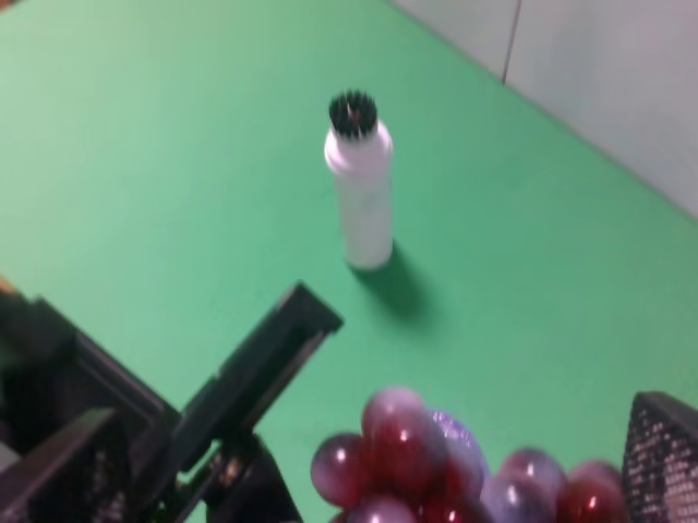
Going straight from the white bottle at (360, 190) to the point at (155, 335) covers 17.9 cm.
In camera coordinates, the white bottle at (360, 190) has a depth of 39.0 cm.
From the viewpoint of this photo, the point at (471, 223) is 49.2 cm away.
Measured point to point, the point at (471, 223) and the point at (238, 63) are 24.9 cm apart.
